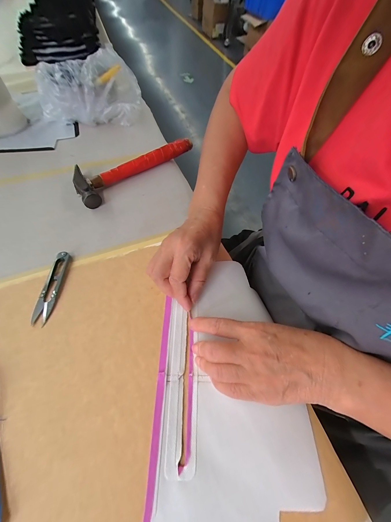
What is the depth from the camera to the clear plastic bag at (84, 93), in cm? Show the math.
Edge pixels: (37, 86), (139, 86)
Physical size across the line of sight ≈ 22.8 cm
Size in pixels = 139 - 37 = 102 px
Focal length ≈ 220 px
Distance from the camera = focal length · physical size / size in pixels = 220 · 22.8 / 102 = 49.2 cm
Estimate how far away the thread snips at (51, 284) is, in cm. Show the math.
Edge pixels: (65, 251), (32, 325)
Physical size across the line of sight ≈ 11.0 cm
Size in pixels = √((65 - 32)² + (325 - 251)²) = 81 px
Distance from the camera = focal length · physical size / size in pixels = 220 · 11.0 / 81 = 29.9 cm
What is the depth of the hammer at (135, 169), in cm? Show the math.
Edge pixels: (72, 179), (191, 148)
Physical size across the line of sight ≈ 24.0 cm
Size in pixels = √((191 - 72)² + (179 - 148)²) = 123 px
Distance from the camera = focal length · physical size / size in pixels = 220 · 24.0 / 123 = 42.9 cm
